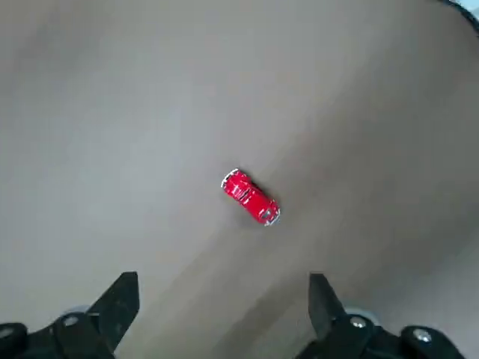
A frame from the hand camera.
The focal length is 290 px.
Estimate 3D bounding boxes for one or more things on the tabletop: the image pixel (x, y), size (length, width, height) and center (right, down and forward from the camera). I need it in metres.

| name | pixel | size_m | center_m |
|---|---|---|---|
| red toy car | [236, 184] | [0.118, 0.046, 0.030] | [0.023, 0.032, 0.509] |

